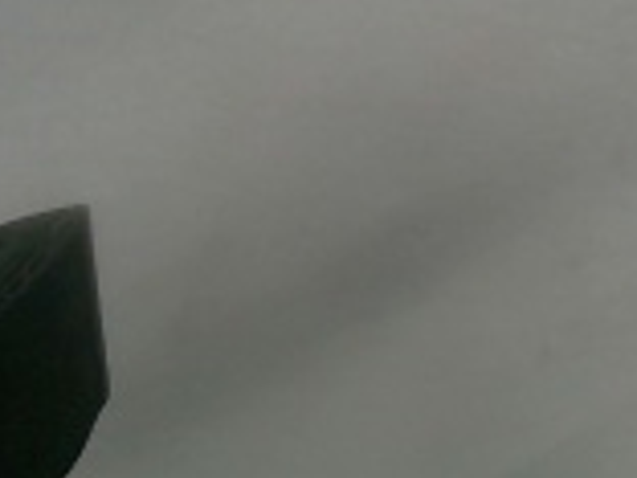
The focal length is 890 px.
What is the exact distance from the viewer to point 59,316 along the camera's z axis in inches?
3.55

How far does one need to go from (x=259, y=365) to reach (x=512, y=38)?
0.072 metres

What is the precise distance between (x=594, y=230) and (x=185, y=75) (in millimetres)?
76

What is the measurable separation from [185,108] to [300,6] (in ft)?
0.085

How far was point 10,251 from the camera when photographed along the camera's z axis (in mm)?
88

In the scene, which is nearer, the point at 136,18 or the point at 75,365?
the point at 75,365

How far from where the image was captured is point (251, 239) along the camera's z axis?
15.6 cm

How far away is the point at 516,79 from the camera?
0.150 meters

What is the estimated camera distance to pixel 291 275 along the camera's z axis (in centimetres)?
15.7

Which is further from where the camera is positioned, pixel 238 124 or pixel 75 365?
pixel 238 124

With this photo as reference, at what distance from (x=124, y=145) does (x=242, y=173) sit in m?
0.020

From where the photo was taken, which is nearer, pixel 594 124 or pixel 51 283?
pixel 51 283

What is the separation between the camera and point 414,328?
159 mm

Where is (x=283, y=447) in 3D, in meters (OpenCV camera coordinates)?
(-0.006, 0.037, 0.163)

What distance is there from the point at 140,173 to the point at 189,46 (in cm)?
2.3

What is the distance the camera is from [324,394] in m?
0.161

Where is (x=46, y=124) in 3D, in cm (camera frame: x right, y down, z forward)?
(-4.5, -1.9, 15.2)

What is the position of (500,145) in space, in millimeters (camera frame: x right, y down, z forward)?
(32, -16, 152)

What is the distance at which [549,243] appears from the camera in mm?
156

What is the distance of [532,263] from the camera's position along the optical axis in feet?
0.514

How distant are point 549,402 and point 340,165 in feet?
0.191
